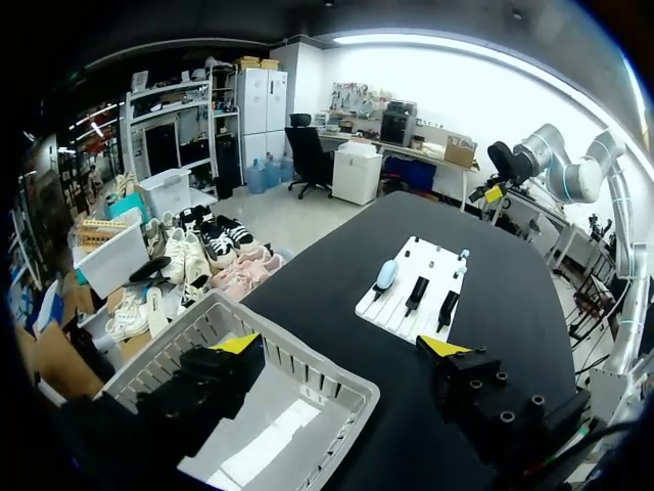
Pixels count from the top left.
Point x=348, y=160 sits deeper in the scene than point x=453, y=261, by 1.798 meters.
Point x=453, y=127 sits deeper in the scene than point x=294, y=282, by 1.937 meters.
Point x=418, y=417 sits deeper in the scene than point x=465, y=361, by 0.143 meters.
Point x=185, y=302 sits 0.503 meters from the camera.
